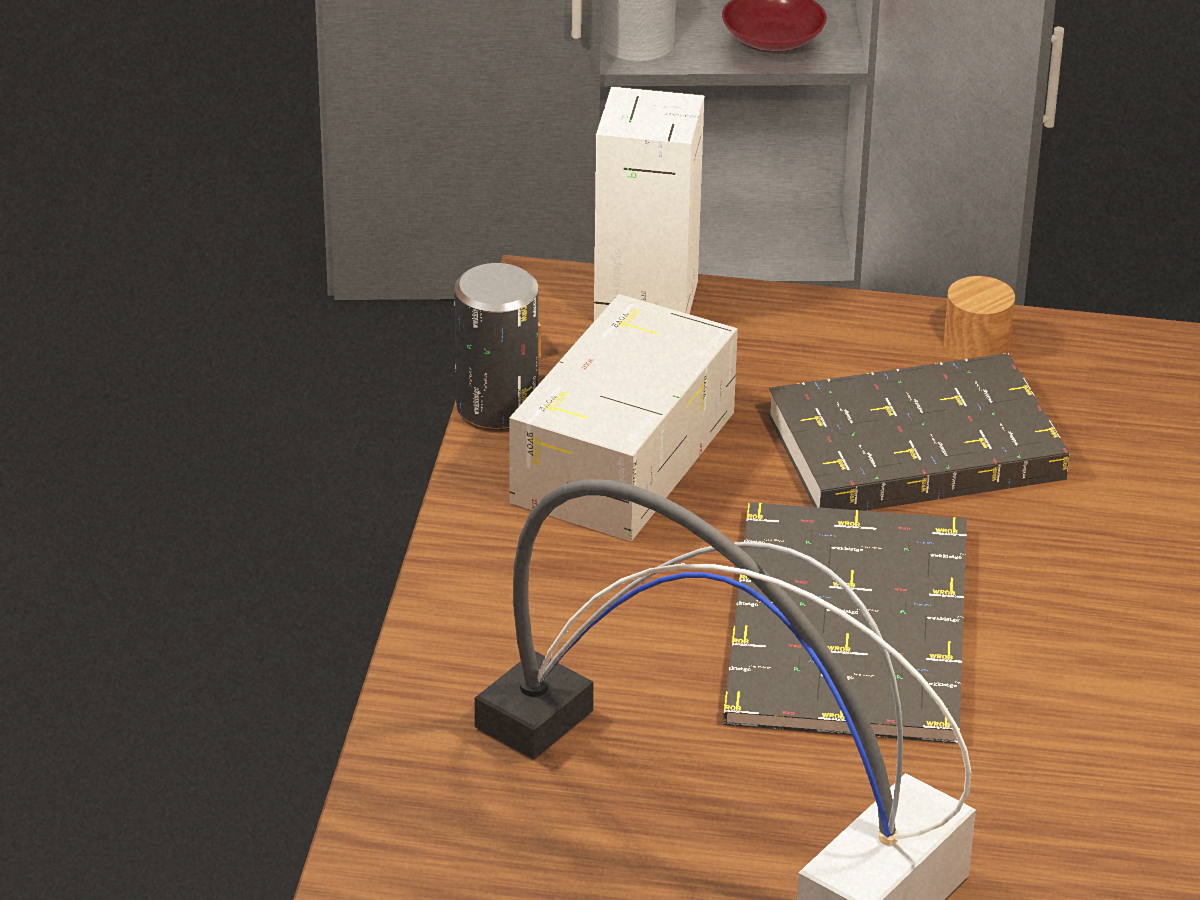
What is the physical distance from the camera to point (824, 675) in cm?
228.4

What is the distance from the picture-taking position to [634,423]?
264.3cm

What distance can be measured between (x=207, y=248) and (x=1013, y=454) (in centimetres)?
181.2

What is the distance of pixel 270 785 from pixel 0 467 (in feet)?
2.080

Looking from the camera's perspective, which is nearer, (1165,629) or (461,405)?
(1165,629)

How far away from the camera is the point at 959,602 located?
258.8cm

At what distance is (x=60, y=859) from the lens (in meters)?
3.438

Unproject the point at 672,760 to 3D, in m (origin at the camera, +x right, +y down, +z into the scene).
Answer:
(0.052, 0.221, 2.463)

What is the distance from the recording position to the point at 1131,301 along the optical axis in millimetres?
4244

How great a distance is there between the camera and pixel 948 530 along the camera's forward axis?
2657 mm

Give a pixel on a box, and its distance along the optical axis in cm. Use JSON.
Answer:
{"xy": [624, 412], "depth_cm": 265.4}

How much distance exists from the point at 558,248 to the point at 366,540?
0.524m

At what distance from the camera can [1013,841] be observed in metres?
2.400

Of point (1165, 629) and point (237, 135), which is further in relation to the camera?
point (237, 135)

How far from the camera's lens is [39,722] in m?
3.601

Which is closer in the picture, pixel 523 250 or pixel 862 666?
pixel 862 666

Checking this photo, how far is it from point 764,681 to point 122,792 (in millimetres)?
1185

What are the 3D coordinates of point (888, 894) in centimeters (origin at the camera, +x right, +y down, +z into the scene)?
(18.9, 29.1, 226.8)
